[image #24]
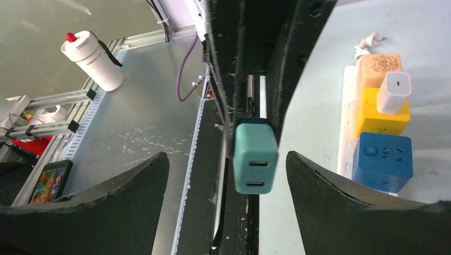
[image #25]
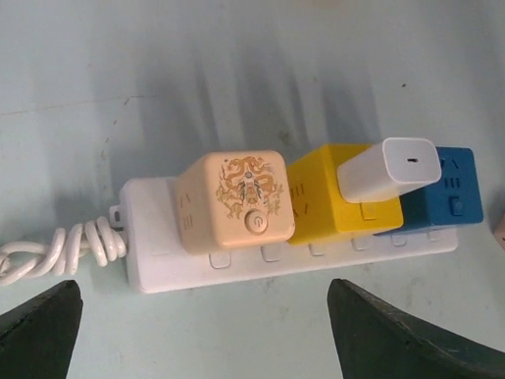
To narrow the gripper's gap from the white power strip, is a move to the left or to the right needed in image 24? Right
